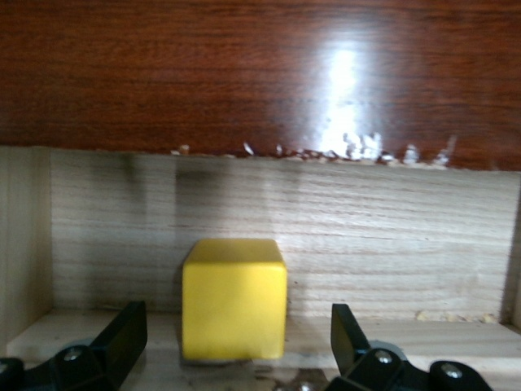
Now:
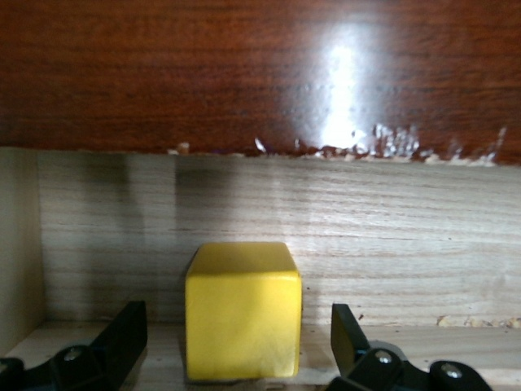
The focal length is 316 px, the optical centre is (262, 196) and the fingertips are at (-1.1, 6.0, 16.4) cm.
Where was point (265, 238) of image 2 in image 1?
[257, 235]
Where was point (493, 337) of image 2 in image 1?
[466, 330]
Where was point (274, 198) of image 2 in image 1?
[266, 198]
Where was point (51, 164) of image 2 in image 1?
[63, 163]
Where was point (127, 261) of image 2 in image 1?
[129, 254]
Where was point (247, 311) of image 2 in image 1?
[238, 297]
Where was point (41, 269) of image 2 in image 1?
[50, 260]
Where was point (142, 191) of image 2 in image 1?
[145, 190]
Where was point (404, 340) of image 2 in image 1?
[384, 332]
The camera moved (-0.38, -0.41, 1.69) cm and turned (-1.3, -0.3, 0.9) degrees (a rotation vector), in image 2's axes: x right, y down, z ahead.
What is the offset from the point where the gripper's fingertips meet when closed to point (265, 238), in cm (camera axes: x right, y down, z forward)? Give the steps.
Same point in image 1: (257, 235)
Lens distortion: small
Corrected for the turn = (257, 235) rotated by (1.3, 0.3, -0.9) degrees = (259, 228)
Shift in y = 228 - 238 = -10 px
Pixels from centre = 228 - 196 = 32 px
Depth = (focal length × move down - pixels from centre × move ahead) / shift = (316 × (-0.41) - 32 × 1.69) / (-10) = (-129.56 - 54.08) / (-10) = -183.64 / (-10) = 18.4 cm
Right of the camera = (x - centre x) × depth / focal length = (265 - 262) × 18.4 / 316 = 0.2 cm
Down from the camera = (y - centre y) × depth / focal length = (238 - 196) × 18.4 / 316 = 2.4 cm
Offset = (right, down, depth) - fingertips = (0.2, 2.4, 18.4) - (-1.1, 6.0, 16.4) = (1.3, -3.6, 2.0) cm
Between the fingers? no
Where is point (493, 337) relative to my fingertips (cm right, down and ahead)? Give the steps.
Same point in image 1: (466, 330)
Lens distortion: small
Corrected for the turn = (466, 330) rotated by (1.3, 0.3, -0.9) degrees = (468, 319)
Shift in x = 468 - 493 = -25 px
Pixels from centre = 468 - 262 = 206 px
Depth = (focal length × move right - pixels from centre × move ahead) / shift = (316 × (-0.38) - 206 × 1.69) / (-25) = (-120.08 - 348.14) / (-25) = -468.22 / (-25) = 18.7 cm
Right of the camera = (x - centre x) × depth / focal length = (493 - 262) × 18.7 / 316 = 13.7 cm
Down from the camera = (y - centre y) × depth / focal length = (337 - 196) × 18.7 / 316 = 8.3 cm
Offset = (right, down, depth) - fingertips = (13.7, 8.3, 18.7) - (-1.1, 6.0, 16.4) = (14.8, 2.3, 2.3) cm
Between the fingers? no
